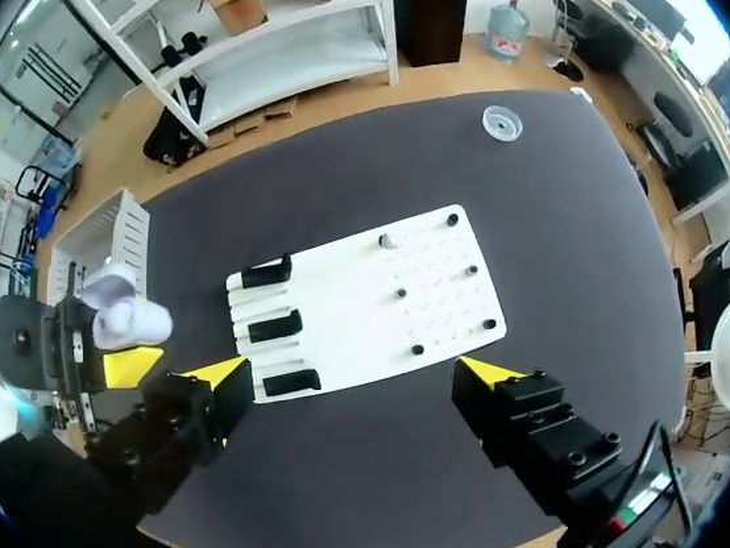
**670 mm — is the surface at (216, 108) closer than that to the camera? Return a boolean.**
False

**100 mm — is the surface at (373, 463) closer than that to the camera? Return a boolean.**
False

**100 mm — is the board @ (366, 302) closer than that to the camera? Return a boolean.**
False

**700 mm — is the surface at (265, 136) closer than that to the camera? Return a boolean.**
False

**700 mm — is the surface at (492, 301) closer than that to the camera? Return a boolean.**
True

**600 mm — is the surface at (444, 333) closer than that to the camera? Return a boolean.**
True

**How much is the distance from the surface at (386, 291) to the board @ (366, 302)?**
Close to 24 mm.

